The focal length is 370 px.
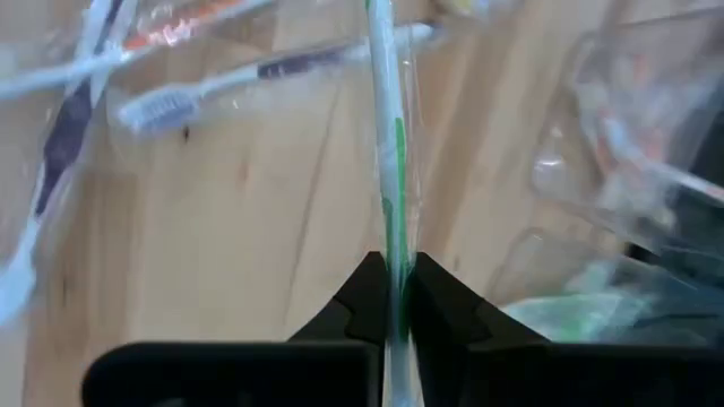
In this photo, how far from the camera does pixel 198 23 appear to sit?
0.565 feet

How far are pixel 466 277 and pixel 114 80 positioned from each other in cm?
28.8

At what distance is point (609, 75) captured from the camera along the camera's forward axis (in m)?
0.333

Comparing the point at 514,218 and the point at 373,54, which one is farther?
the point at 514,218

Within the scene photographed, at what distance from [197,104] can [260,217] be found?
71 millimetres

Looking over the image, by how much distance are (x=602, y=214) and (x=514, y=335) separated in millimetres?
419

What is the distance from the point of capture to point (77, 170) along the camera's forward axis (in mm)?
168

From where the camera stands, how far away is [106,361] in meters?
0.036

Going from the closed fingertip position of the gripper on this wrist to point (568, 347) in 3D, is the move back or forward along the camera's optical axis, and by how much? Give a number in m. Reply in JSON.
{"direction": "back", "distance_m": 0.073}

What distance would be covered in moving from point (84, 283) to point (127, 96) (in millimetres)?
96

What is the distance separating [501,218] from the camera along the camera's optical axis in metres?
0.325

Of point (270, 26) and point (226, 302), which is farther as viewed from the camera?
point (226, 302)

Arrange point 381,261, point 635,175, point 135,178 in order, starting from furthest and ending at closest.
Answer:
1. point 635,175
2. point 135,178
3. point 381,261

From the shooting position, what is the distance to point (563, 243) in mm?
387

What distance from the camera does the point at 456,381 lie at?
0.062 metres

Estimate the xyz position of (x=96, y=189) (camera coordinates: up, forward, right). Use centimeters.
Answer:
(0.7, 17.4, -12.6)

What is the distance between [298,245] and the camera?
23.6cm

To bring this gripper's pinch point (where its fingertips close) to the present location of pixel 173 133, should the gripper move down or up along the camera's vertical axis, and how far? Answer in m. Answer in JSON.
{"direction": "up", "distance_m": 0.054}

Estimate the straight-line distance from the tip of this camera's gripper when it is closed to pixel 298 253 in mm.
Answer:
139

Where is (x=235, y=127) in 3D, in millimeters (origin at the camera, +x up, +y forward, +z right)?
(41, 195, -67)

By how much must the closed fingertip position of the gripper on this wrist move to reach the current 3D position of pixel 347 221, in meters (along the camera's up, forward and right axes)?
(0.008, 0.139, -0.020)

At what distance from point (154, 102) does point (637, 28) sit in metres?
0.402

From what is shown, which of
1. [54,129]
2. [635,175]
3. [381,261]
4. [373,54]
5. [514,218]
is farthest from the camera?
[635,175]

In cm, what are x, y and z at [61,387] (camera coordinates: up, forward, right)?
(-9.7, 19.3, -15.9)

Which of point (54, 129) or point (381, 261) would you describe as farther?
point (54, 129)

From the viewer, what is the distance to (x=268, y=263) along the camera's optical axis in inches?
9.04

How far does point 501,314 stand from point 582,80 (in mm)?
326
